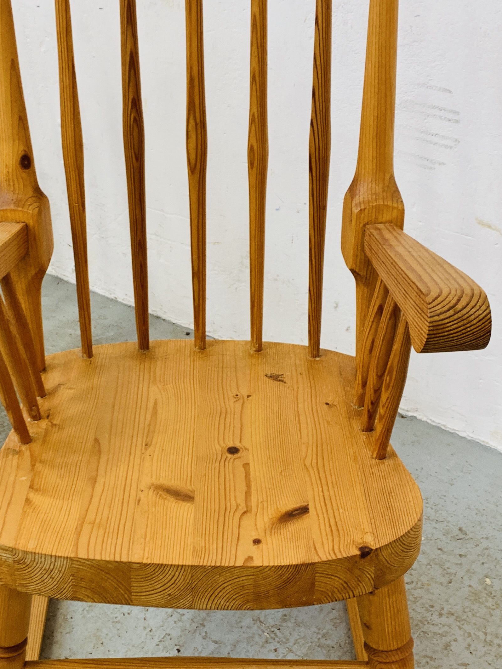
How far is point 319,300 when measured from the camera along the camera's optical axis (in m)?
1.02

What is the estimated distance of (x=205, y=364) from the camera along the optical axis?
1032 mm

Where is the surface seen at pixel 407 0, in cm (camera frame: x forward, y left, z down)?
(130, -22, -47)

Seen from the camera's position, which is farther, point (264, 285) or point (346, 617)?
point (264, 285)

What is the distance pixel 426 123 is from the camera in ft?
4.46

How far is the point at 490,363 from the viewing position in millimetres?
1467

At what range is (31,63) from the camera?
5.80 feet

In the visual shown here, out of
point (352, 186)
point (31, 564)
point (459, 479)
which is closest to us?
point (31, 564)

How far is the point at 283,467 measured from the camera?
856 millimetres

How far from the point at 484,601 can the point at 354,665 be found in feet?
1.16

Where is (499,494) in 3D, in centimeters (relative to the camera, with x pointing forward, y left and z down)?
(142, -39, 25)

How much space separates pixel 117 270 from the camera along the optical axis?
1878 millimetres

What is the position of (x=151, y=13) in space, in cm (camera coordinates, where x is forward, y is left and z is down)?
(154, 17, -56)

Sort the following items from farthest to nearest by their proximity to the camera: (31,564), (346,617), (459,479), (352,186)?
(459,479) > (346,617) > (352,186) > (31,564)

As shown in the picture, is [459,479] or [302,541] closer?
[302,541]

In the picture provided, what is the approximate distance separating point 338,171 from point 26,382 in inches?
30.9

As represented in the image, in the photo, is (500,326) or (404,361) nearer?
(404,361)

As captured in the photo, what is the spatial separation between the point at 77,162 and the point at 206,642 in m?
0.64

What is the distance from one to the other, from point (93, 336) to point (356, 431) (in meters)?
0.99

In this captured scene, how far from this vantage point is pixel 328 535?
0.76 m

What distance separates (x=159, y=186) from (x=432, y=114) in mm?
568

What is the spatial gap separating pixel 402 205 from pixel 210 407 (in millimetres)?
294

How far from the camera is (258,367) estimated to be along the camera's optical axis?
1028 mm
